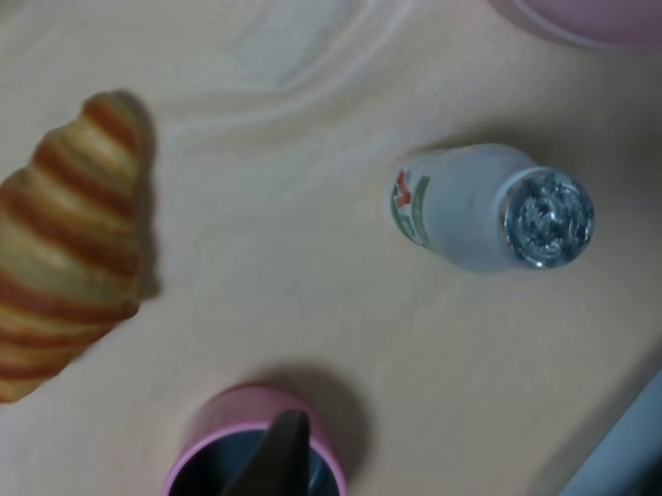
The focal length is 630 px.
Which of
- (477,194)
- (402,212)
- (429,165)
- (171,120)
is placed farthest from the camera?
(171,120)

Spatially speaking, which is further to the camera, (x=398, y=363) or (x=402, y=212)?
(x=398, y=363)

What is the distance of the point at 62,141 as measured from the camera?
27.7 cm

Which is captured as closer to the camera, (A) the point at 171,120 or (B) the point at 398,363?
(A) the point at 171,120

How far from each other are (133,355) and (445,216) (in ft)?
0.601

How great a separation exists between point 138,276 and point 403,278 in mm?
134

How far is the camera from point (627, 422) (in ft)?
1.188

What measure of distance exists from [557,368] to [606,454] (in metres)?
0.063

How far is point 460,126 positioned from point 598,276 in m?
0.113

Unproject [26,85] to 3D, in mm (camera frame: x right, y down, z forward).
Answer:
(-146, -79, 298)

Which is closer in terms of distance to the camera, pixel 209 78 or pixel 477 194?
pixel 477 194

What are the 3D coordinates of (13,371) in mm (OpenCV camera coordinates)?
(-145, 53, 284)

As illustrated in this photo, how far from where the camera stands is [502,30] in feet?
1.049

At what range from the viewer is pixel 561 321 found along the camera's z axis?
34.6 cm

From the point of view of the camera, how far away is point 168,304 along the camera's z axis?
0.319 metres

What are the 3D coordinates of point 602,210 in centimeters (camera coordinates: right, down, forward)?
(14.3, -2.3, 34.1)

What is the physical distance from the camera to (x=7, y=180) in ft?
0.916

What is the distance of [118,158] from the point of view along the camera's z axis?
0.929 ft

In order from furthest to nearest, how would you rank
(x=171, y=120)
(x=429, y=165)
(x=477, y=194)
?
(x=171, y=120)
(x=429, y=165)
(x=477, y=194)

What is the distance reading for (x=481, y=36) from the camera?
31.9cm

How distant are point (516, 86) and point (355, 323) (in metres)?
0.149

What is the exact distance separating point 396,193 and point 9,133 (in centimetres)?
18.5

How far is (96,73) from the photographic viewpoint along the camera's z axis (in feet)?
0.983
